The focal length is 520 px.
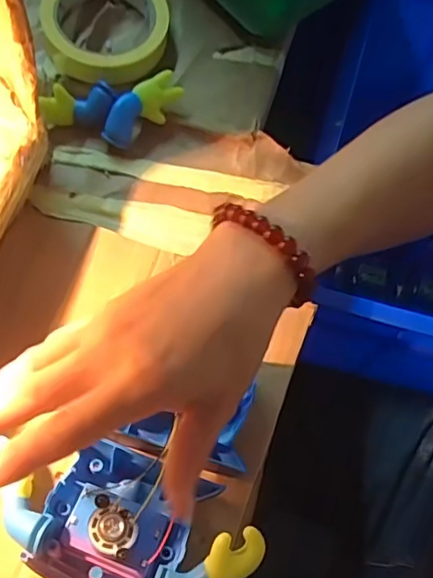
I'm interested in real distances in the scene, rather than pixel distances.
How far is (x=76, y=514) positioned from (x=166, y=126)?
12.30 inches

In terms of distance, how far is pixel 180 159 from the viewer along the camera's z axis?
44.8cm

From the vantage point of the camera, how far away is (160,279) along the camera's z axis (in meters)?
0.237

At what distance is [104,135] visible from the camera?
0.439 m

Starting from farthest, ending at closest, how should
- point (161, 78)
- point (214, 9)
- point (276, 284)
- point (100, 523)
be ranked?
point (214, 9)
point (161, 78)
point (100, 523)
point (276, 284)

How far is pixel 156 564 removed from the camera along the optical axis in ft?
0.850

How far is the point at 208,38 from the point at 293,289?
1.101ft

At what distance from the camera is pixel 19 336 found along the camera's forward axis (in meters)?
0.347

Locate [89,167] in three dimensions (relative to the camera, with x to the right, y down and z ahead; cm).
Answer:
(-10.1, -9.0, 43.4)

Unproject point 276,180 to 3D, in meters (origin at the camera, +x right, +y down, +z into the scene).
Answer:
(0.043, -0.076, 0.441)

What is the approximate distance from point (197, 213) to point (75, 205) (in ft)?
0.307

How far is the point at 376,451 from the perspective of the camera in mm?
481

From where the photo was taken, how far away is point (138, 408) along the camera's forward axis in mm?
198

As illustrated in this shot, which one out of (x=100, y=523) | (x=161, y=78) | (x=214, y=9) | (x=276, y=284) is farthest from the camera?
(x=214, y=9)

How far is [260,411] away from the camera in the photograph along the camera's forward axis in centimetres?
34.1

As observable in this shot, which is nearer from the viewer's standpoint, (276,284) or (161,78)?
(276,284)

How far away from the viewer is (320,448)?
1.760 feet

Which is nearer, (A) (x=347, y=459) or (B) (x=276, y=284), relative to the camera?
(B) (x=276, y=284)

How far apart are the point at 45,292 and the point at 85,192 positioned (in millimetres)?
101

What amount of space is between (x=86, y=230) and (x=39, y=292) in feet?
0.195

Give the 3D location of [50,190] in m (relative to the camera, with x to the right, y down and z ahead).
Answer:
(-0.130, -0.072, 0.421)

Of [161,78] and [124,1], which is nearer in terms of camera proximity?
[161,78]
